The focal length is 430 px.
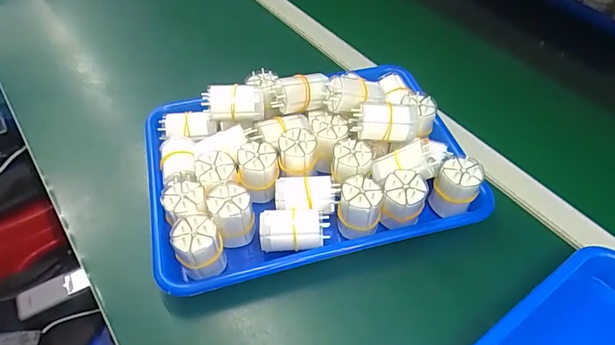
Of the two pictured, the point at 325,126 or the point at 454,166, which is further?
the point at 325,126

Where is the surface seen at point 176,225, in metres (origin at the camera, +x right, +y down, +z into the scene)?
(-0.113, 0.045, 0.368)

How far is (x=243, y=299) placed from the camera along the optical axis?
391 millimetres

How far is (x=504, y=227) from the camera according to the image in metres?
0.44

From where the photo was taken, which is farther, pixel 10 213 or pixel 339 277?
pixel 10 213

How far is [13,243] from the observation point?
0.80 meters

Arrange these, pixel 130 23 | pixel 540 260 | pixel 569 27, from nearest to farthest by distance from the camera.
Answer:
pixel 540 260
pixel 569 27
pixel 130 23

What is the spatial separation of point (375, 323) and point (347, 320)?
0.03 m

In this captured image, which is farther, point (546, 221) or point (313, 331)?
point (546, 221)

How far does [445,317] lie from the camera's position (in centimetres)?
38.4

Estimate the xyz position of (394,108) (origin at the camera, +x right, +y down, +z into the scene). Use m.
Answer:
(0.088, -0.065, 0.431)

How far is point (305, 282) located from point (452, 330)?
13.6 cm

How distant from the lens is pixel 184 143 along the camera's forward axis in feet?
1.50

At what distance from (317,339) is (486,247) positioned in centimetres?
19.2

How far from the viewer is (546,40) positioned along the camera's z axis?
0.77 m

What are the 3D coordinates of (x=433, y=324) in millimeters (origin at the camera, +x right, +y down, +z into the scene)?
(112, 135, 379)

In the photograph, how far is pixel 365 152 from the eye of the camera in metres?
0.42

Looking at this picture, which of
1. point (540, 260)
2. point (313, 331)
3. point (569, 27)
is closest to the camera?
point (313, 331)

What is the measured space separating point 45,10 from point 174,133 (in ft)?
2.30

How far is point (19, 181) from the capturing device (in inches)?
29.76

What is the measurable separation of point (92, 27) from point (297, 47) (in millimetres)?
564

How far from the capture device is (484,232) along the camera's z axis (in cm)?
43.9

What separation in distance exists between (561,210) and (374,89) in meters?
0.23
